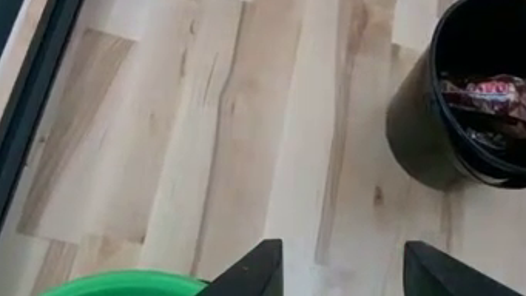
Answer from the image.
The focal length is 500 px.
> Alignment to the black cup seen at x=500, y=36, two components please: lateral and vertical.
6.1 inches right / 0.9 inches up
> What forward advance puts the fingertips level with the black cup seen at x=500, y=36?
13.1 inches
